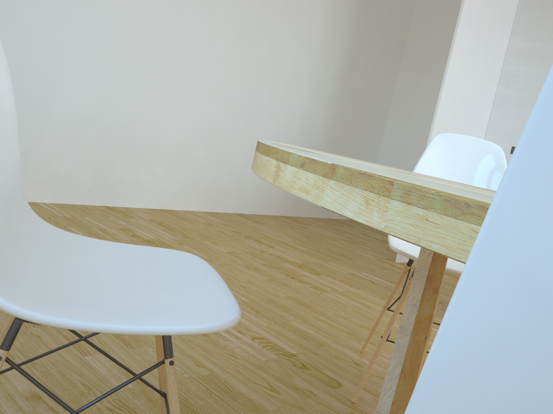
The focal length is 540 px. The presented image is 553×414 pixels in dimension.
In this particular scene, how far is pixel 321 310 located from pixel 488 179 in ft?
3.20

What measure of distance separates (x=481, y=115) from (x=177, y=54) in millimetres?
2548

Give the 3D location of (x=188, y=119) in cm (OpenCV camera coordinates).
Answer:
(-65, -65, 402)

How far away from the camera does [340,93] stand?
5273mm

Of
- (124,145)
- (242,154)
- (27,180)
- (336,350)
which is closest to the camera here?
(336,350)

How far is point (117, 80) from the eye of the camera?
11.6 feet

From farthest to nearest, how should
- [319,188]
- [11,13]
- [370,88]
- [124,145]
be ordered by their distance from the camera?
[370,88] > [124,145] > [11,13] > [319,188]

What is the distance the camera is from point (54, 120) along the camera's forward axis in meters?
3.29

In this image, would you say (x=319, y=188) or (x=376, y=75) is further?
(x=376, y=75)

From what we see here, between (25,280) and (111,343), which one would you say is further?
(111,343)

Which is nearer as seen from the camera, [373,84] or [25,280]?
[25,280]

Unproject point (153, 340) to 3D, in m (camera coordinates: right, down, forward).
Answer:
(-0.40, 0.43, 1.81)

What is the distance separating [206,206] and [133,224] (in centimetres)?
108

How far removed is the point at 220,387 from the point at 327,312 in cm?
100

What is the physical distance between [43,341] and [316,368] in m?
0.87

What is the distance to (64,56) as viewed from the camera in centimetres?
322

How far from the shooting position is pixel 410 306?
1.20 m

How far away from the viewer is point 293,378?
70.1 inches

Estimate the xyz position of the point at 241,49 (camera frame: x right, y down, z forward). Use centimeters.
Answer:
(-27, -124, 421)

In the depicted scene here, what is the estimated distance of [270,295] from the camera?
2.58 meters

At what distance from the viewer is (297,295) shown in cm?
268

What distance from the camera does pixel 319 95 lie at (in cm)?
505

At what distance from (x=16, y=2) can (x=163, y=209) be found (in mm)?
1720
